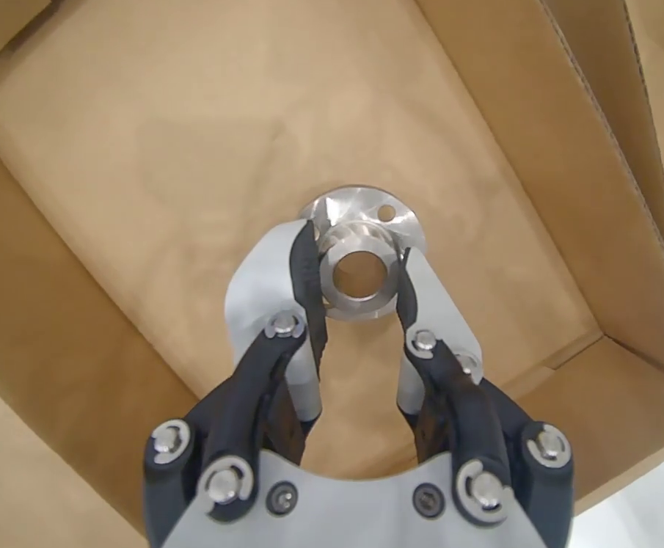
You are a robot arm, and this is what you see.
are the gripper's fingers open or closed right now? partly open
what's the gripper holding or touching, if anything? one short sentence its fingers are around a round, shiny flanged part with a hole in the middle.
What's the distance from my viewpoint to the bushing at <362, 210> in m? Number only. 0.145
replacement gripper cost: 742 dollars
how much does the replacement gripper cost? 742 dollars
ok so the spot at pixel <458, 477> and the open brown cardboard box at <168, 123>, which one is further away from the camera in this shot open brown cardboard box at <168, 123>
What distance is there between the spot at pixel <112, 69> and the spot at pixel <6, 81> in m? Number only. 0.051
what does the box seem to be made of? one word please cardboard
